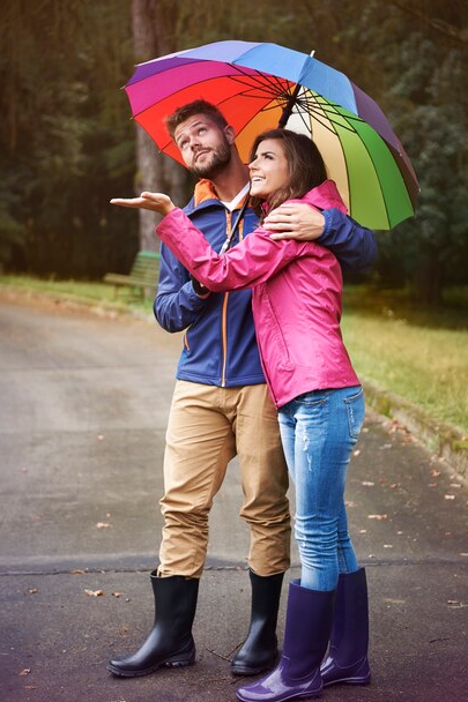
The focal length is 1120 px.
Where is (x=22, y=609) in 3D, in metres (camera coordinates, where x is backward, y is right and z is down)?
(-4.99, -0.94, 1.15)

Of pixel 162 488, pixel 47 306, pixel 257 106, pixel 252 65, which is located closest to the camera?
pixel 252 65

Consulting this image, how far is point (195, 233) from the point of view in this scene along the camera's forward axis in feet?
12.2

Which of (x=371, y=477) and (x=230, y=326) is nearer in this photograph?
(x=230, y=326)

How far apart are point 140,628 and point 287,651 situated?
1068 millimetres

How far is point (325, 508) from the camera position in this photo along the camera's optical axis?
12.4 ft

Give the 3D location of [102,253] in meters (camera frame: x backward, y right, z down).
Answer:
(-38.05, -4.47, -3.31)

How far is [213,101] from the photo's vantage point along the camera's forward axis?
14.8 feet

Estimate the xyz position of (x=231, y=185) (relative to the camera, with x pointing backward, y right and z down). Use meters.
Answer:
(-4.21, -0.01, -0.62)

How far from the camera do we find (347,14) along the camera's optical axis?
48.6 feet

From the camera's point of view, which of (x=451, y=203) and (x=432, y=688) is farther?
(x=451, y=203)

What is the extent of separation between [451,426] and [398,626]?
3736 mm

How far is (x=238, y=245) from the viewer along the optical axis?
12.4 ft

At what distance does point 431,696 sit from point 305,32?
1800cm

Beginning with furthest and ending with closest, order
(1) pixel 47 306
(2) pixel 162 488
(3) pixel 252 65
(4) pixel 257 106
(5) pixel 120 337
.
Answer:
(1) pixel 47 306 > (5) pixel 120 337 > (2) pixel 162 488 > (4) pixel 257 106 > (3) pixel 252 65

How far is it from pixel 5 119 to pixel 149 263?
9283 millimetres

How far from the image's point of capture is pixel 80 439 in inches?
347

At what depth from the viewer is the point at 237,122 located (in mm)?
4479

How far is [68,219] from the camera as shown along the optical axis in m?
37.1

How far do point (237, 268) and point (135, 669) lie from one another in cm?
154

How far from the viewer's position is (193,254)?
3706 millimetres

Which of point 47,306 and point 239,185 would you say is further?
point 47,306

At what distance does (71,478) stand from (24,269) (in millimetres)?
28921
